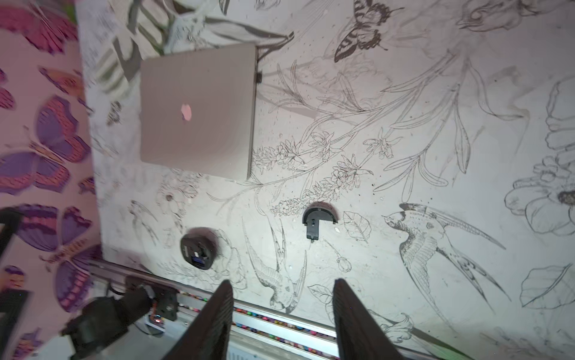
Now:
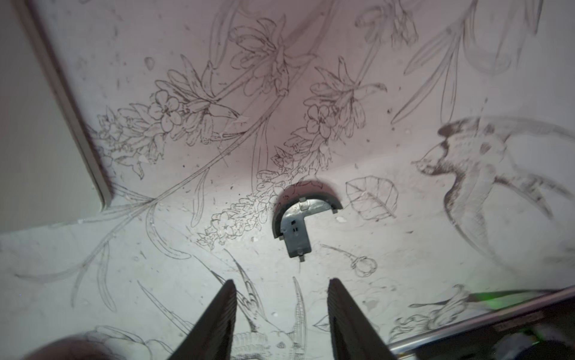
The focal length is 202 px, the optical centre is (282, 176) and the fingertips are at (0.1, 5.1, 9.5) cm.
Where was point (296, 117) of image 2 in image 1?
[328, 172]
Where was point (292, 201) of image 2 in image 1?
[315, 209]
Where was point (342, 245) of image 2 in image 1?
[334, 245]
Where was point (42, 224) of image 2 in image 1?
[224, 177]
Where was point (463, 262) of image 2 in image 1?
[410, 298]
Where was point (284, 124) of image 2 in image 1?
[322, 173]
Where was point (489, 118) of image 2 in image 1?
[433, 209]
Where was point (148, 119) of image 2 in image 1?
[272, 154]
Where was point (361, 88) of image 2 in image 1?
[360, 170]
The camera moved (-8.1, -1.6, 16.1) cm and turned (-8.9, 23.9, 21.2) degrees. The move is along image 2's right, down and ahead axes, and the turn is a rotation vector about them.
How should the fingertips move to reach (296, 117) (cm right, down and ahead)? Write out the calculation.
Same point in image 1: (328, 172)
Lens distortion: small
Without the rotation = (328, 172) rotated by (8.9, -23.9, -21.2) degrees = (234, 140)
Disparity in x = 234 - 296 = -62 px
Pixels from centre = 234 - 282 = -48 px
Depth = (focal length · move right - pixels from centre · move ahead) / disparity = (202 · (-8.1) - (-48) · 16.1) / (-62) = (-1636.2 - (-772.8)) / (-62) = -863.4 / (-62) = 13.9 cm
Right of the camera ≈ 1.0 cm
Down from the camera ≈ -3.8 cm
From the fingertips = (right, down, depth) - fingertips = (1.0, -3.8, 13.9) - (0.1, 5.1, 9.5) = (0.9, -8.9, 4.4) cm
Between the fingers? no
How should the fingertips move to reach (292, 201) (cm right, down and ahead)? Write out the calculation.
Same point in image 1: (315, 209)
Lens distortion: small
Without the rotation = (315, 209) rotated by (8.9, -23.9, -21.2) degrees = (235, 179)
Disparity in x = 235 - 292 = -57 px
Pixels from centre = 235 - 282 = -47 px
Depth = (focal length · move right - pixels from centre · move ahead) / disparity = (202 · (-8.1) - (-47) · 16.1) / (-57) = (-1636.2 - (-756.7)) / (-57) = -879.5 / (-57) = 15.4 cm
Right of the camera = (x - centre x) · depth / focal length = (292 - 282) · 15.4 / 202 = 0.8 cm
Down from the camera = (y - centre y) · depth / focal length = (201 - 176) · 15.4 / 202 = 1.9 cm
From the fingertips = (right, down, depth) - fingertips = (0.8, 1.9, 15.4) - (0.1, 5.1, 9.5) = (0.7, -3.2, 5.9) cm
Between the fingers? no
